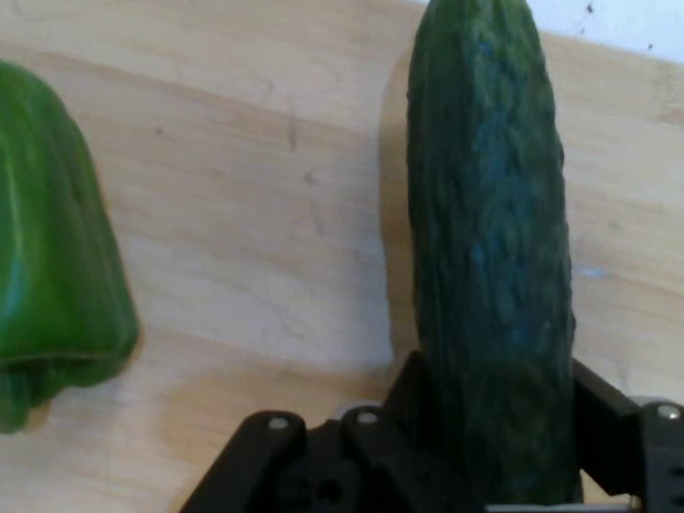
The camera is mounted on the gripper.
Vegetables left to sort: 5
Question: Tell which is farther away: the spot at x=340, y=402 or the spot at x=58, y=209.
Answer: the spot at x=340, y=402

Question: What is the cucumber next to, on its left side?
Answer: The cucumber is next to a green pepper on its left.

Question: Find the distance between the spot at x=440, y=270 and the camera.
Answer: about 15.8 cm

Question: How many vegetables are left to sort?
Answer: There are 5 vegetables left to sort.

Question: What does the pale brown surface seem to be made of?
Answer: Wood

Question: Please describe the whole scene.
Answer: A long, dark green cucumber lies between the black jaws of a gripper, over a light wooden surface. A shiny green bell pepper is partly visible at the left edge. A bit of white surface shows in the top right corner.

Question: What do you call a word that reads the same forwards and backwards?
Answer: A word that reads the same forwards and backwards is called a palindrome.

